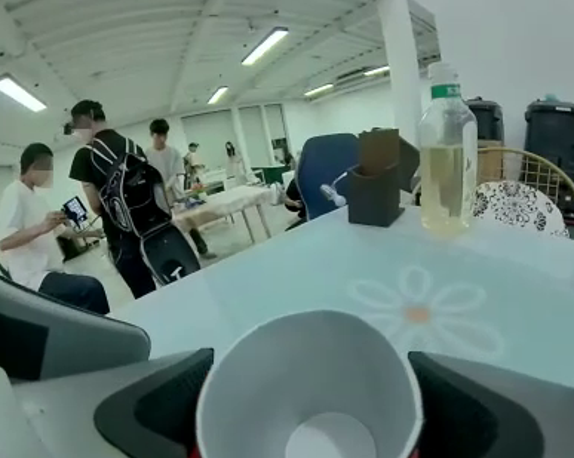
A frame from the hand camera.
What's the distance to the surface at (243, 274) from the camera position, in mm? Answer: Roughly 311 millimetres
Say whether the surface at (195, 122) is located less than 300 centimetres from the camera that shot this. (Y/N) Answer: N
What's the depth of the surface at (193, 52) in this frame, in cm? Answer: Roughly 274.1 centimetres
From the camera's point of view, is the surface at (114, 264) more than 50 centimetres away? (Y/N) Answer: Y
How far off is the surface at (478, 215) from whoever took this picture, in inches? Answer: Roughly 21.9 inches
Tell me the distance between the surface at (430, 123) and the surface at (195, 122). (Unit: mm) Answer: Roughly 5899 millimetres
